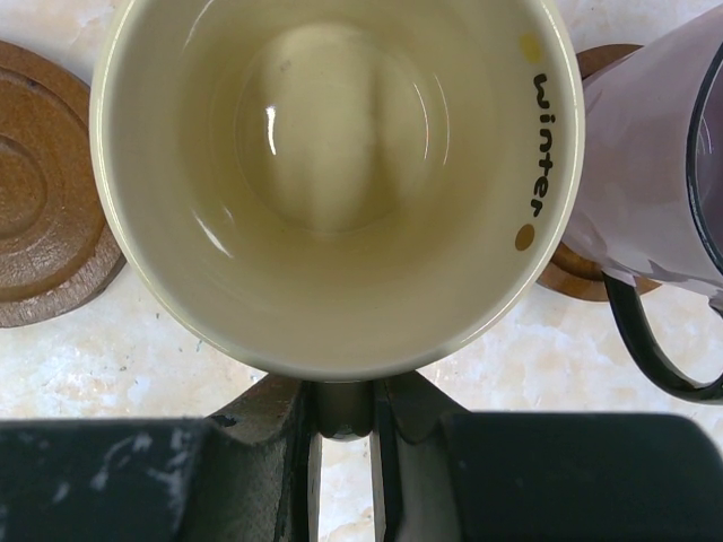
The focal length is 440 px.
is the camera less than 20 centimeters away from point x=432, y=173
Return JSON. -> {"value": true}
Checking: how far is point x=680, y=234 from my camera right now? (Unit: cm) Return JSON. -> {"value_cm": 11.2}
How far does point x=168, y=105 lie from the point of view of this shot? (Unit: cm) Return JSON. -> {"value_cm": 9.9}
